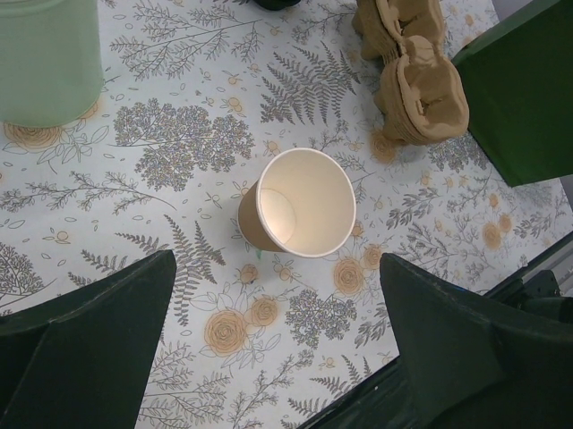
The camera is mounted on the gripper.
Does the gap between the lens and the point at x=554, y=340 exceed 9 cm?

No

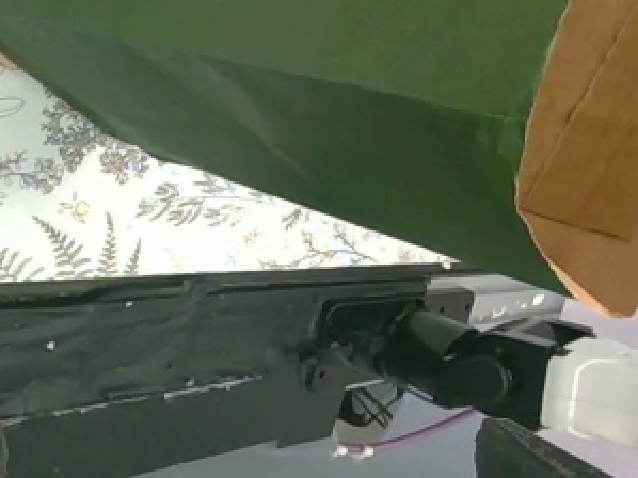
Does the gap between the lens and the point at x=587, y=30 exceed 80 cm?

No

